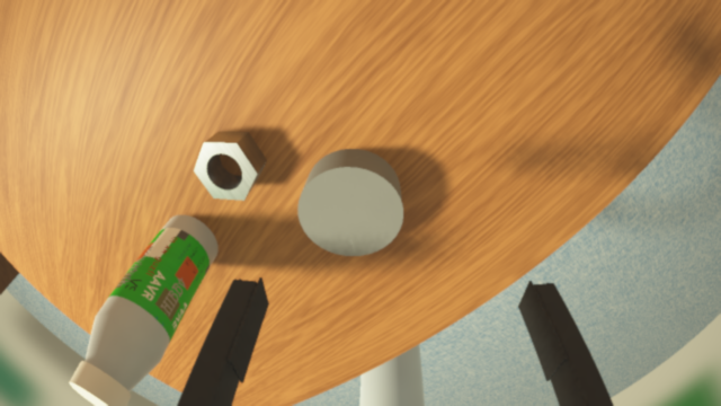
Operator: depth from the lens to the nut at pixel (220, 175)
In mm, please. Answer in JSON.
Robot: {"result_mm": 162}
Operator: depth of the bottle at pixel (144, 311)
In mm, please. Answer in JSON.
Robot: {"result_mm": 124}
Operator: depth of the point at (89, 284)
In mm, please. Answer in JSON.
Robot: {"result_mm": 244}
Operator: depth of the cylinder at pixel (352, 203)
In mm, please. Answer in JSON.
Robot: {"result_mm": 150}
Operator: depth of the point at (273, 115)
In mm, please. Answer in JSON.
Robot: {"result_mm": 151}
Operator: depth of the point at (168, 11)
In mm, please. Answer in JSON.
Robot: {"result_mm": 121}
